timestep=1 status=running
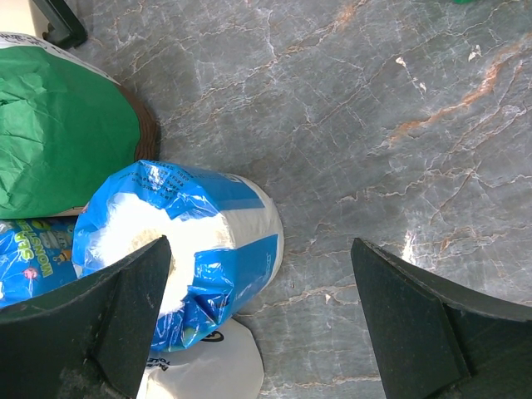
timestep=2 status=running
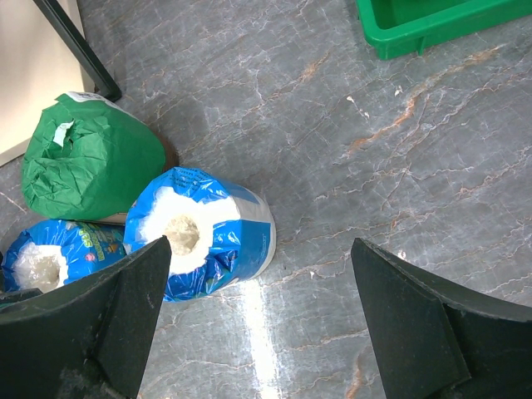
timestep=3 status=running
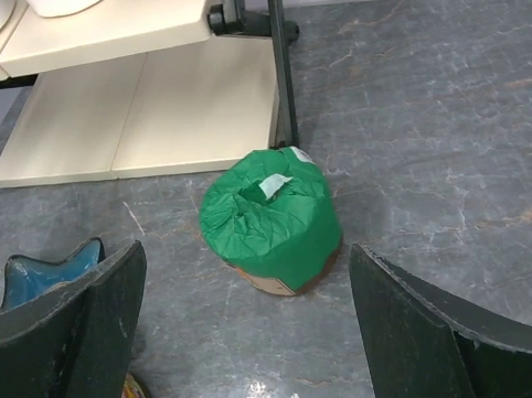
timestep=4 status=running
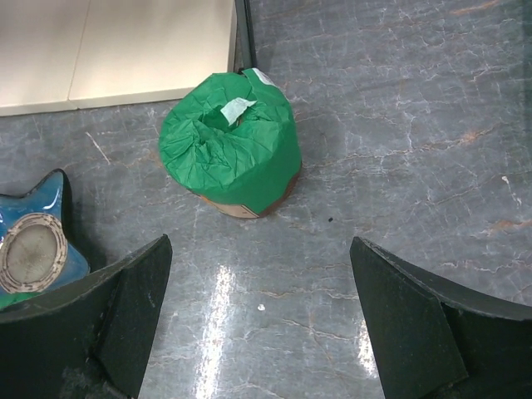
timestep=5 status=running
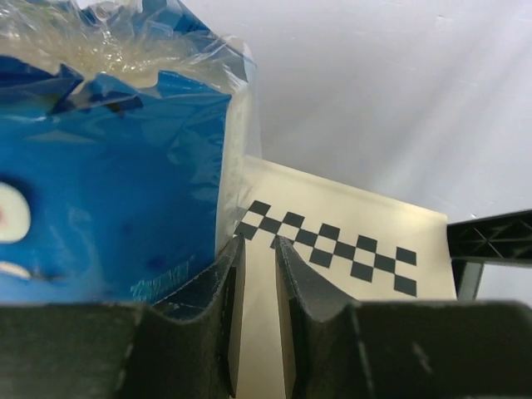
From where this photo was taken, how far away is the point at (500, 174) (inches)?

From the viewpoint of this photo, the point at (500, 174) is 11.0 inches away.

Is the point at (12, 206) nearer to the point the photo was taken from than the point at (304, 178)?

yes

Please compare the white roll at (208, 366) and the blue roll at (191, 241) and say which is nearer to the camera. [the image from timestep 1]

Comparing the white roll at (208, 366) and the blue roll at (191, 241), the smaller distance from the camera belongs to the blue roll.

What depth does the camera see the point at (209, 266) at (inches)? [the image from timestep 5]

The estimated depth of the point at (209, 266) from the camera is 4.4 inches.

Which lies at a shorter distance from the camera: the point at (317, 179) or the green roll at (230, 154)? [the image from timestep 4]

Of the two, the point at (317, 179) and the green roll at (230, 154), the one nearest the camera is the green roll at (230, 154).

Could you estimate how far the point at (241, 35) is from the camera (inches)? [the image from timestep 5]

The estimated depth of the point at (241, 35) from the camera is 12.8 inches.

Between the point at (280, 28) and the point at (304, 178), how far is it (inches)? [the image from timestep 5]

Measured point to point, the point at (304, 178) and the point at (280, 28) are 6.1 inches apart.

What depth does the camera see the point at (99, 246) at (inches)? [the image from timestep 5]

The image puts the point at (99, 246) at a depth of 3.1 inches.

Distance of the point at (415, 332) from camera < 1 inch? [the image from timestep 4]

no

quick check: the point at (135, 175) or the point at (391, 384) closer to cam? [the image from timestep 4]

Measured from the camera, the closer of the point at (135, 175) and the point at (391, 384) is the point at (391, 384).

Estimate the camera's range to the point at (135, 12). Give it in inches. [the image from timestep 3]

The estimated depth of the point at (135, 12) from the camera is 15.4 inches.

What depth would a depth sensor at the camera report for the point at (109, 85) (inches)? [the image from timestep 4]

The distance between the lens and the point at (109, 85) is 17.2 inches.

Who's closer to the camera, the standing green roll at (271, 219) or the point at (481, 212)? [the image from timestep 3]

Between the standing green roll at (271, 219) and the point at (481, 212), the one that comes first in depth is the standing green roll at (271, 219).

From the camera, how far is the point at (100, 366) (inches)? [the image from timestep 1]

Relative to the camera, the point at (100, 366) sits at a depth of 3.4 inches.

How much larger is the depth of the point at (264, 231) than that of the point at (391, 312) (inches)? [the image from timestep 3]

The point at (264, 231) sits deeper in the scene than the point at (391, 312), by 10.0 inches.

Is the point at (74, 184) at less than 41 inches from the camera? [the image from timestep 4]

yes

